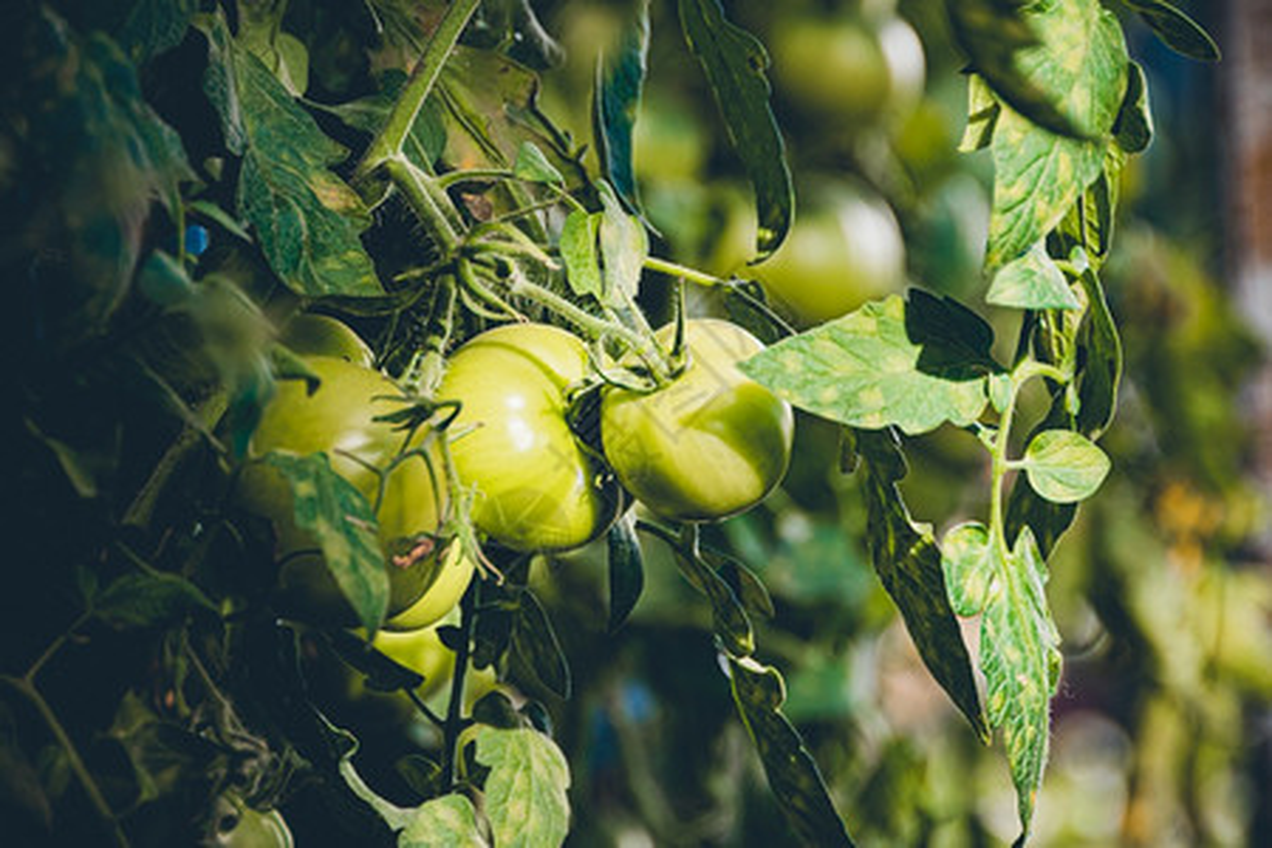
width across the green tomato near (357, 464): 7.1 centimetres
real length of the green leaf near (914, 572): 9.6 centimetres
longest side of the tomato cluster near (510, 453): 15.6 centimetres
